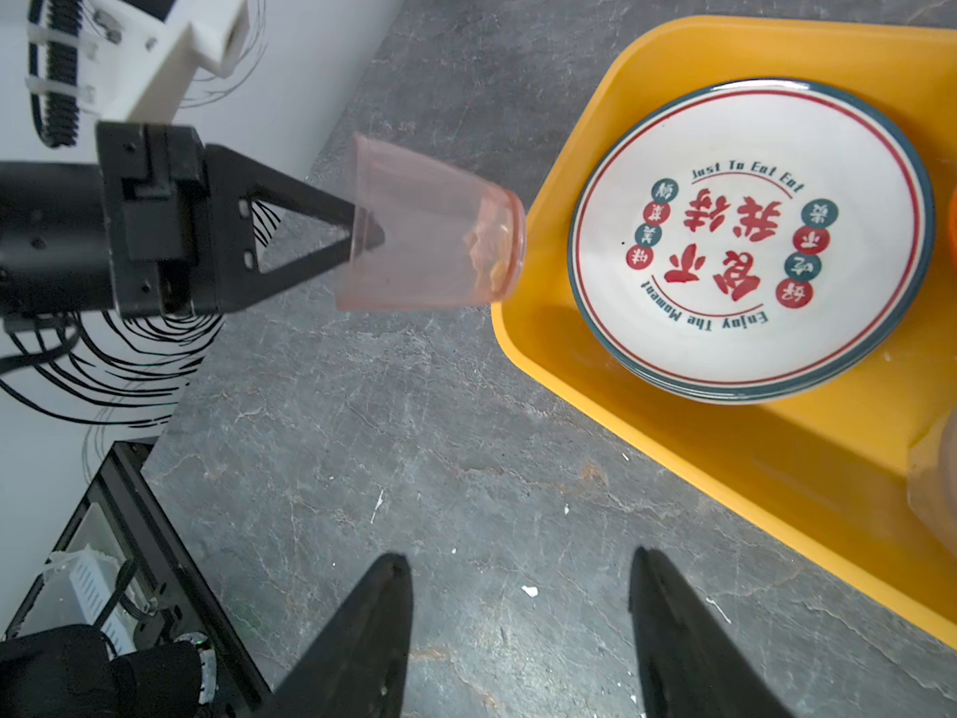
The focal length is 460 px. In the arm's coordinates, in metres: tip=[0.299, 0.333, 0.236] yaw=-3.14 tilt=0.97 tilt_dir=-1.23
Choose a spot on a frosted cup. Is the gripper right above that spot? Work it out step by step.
Frosted cup: pixel (438, 224)
Going straight down, the gripper lands at: (674, 543)
Error right in the picture ≈ -0.057 m
Error up in the picture ≈ 0.122 m
Picture right, in the arm's axes = (cos(yaw), sin(yaw)) = (cos(-3.14), sin(-3.14)) = (-1.000, -0.002)
Picture up, in the arm's axes = (-sin(yaw), cos(yaw)) = (0.002, -1.000)
Move = error right × picture right + error up × picture up = -0.057 × (-1.000, -0.002) + 0.122 × (0.002, -1.000) = (0.057, -0.122) m
Target = tip + move = (0.299, 0.333) + (0.057, -0.122) = (0.356, 0.211) m
Distance to move = √(0.057² + (-0.122)²) = 0.135 m
Lined up (within 0.02 m)? 0.135 ≥ 0.02, so no
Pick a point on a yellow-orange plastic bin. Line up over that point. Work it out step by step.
Yellow-orange plastic bin: pixel (801, 462)
Going straight down, the gripper lands at: (674, 543)
Error right in the picture ≈ 0.076 m
Error up in the picture ≈ 0.039 m
Picture right, in the arm's axes = (cos(yaw), sin(yaw)) = (cos(-3.14), sin(-3.14)) = (-1.000, -0.002)
Picture up, in the arm's axes = (-sin(yaw), cos(yaw)) = (0.002, -1.000)
Move = error right × picture right + error up × picture up = 0.076 × (-1.000, -0.002) + 0.039 × (0.002, -1.000) = (-0.076, -0.039) m
Target = tip + move = (0.299, 0.333) + (-0.076, -0.039) = (0.223, 0.294) m
Distance to move = √((-0.076)² + (-0.039)²) = 0.085 m
Already lined up (within 0.02 m)? 0.085 ≥ 0.02, so no
